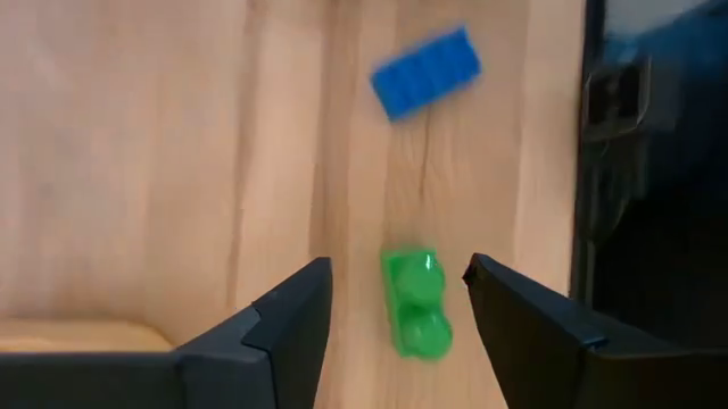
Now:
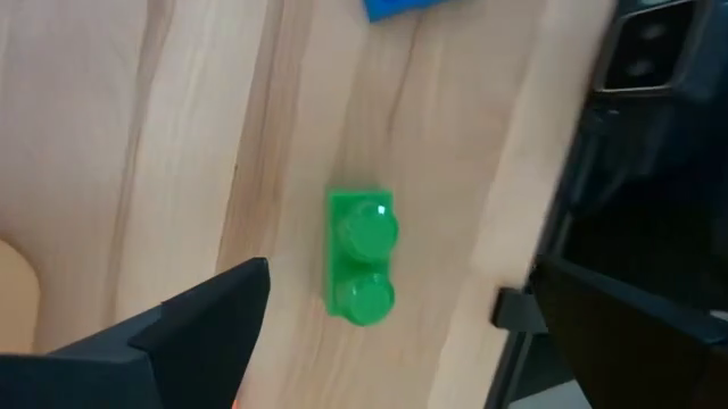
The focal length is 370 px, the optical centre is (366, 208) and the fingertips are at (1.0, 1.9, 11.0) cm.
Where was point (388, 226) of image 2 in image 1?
[436, 275]
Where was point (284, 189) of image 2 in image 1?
[348, 260]
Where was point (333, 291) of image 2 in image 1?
[401, 335]
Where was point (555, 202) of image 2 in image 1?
[575, 234]
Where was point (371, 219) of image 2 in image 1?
[421, 270]
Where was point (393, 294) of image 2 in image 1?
[450, 331]
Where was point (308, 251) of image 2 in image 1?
[375, 306]
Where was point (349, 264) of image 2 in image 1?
[410, 309]
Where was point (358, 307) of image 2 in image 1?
[424, 343]
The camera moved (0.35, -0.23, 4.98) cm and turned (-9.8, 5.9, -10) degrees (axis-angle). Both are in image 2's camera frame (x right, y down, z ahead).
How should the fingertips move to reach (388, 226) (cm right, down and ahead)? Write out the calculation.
Same point in image 1: (436, 275)
Lens distortion: small
Without the rotation = (436, 275) rotated by (9.8, -5.9, 10) degrees = (390, 218)
Shift in y = 218 − 226 = -8 px, too small to triangulate
Estimated depth ≈ 16.5 cm
Right of the camera = (x − centre x) × depth / focal length = (388 − 366) × 16.5 / 370 = 1.0 cm
Down from the camera = (y − centre y) × depth / focal length = (226 − 208) × 16.5 / 370 = 0.8 cm
Offset = (right, down, depth) − fingertips = (1.0, 0.8, 16.5) − (1.0, 1.9, 11.0) = (0.0, -1.1, 5.5) cm
Between the fingers? no
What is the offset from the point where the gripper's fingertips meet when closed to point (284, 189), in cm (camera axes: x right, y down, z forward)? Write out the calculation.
Same point in image 1: (348, 260)
Lens distortion: small
Without the rotation = (348, 260) rotated by (9.8, -5.9, 10) degrees = (307, 190)
Shift in x = 307 − 284 = 23 px
Pixels from centre = 307 − 366 = -59 px
Depth = (focal length × move right − pixels from centre × move ahead) / shift = (370 × 0.35 − (-59) × 4.98) / 23 = (129.5 − (-293.82)) / 23 = 423.32 / 23 = 18.4 cm
Right of the camera = (x − centre x) × depth / focal length = (284 − 366) × 18.4 / 370 = -4.1 cm
Down from the camera = (y − centre y) × depth / focal length = (189 − 208) × 18.4 / 370 = -0.9 cm
Offset = (right, down, depth) − fingertips = (-4.1, -0.9, 18.4) − (1.0, 1.9, 11.0) = (-5.1, -2.8, 7.4) cm
Between the fingers? no
